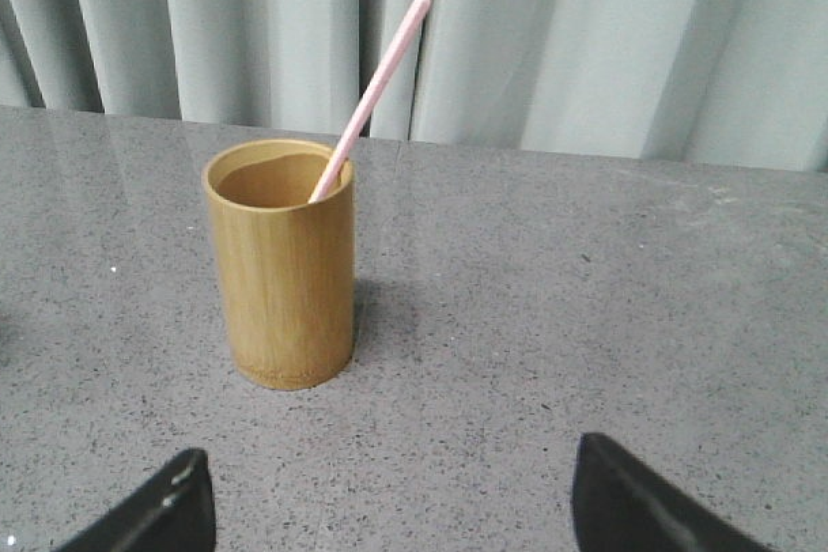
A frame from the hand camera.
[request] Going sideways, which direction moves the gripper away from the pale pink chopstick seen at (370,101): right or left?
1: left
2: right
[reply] 2
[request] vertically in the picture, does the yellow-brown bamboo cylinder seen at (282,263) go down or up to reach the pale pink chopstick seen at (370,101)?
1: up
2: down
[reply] 1
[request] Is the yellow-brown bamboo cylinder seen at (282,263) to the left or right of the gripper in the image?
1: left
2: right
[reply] 1
